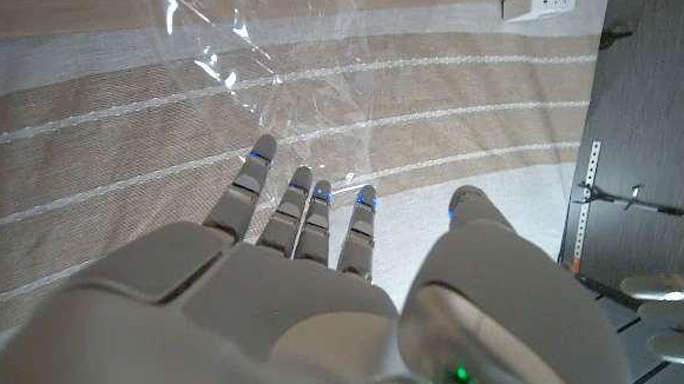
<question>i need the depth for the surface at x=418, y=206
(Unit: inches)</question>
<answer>Around 26.3 in.</answer>
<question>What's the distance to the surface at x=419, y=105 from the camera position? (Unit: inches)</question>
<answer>Estimated at 24.0 in.</answer>
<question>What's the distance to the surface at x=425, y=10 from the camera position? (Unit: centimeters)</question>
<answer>Depth: 56.8 cm.</answer>
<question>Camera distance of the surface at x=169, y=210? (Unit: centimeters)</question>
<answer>Estimated at 48.4 cm.</answer>
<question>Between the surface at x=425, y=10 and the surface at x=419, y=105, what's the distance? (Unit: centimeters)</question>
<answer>They're about 17.9 cm apart.</answer>
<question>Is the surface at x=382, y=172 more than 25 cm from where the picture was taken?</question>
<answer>yes</answer>
